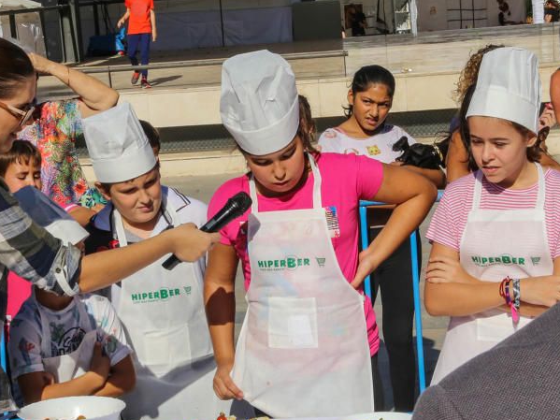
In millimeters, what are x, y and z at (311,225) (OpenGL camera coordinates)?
(100, -50, -3093)

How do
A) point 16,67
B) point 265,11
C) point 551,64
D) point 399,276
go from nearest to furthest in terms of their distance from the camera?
point 16,67 → point 399,276 → point 551,64 → point 265,11

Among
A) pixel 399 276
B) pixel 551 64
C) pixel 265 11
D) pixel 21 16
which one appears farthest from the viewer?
pixel 265 11

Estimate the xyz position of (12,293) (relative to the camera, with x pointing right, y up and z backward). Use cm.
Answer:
(-97, -30, -356)

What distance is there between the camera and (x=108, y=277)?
2.68 meters

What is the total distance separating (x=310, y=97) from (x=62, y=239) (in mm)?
10502

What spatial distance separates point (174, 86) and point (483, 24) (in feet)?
78.4

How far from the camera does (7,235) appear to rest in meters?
2.44

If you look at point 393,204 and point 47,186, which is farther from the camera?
point 47,186

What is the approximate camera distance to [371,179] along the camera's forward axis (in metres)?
3.23

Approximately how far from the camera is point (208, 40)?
26740 millimetres

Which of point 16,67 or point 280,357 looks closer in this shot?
point 16,67

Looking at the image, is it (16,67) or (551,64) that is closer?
(16,67)

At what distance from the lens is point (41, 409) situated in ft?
9.36

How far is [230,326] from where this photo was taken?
3.23 meters

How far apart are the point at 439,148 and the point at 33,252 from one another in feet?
9.66

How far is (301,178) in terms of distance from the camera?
318 centimetres

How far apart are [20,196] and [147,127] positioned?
0.86 meters

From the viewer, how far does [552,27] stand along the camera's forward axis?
566 inches

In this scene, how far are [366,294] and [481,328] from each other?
1.34 metres

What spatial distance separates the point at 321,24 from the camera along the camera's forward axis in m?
27.1

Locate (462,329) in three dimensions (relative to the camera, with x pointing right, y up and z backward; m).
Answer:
(0.56, -0.37, -3.05)

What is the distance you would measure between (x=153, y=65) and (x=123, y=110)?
10.3 metres
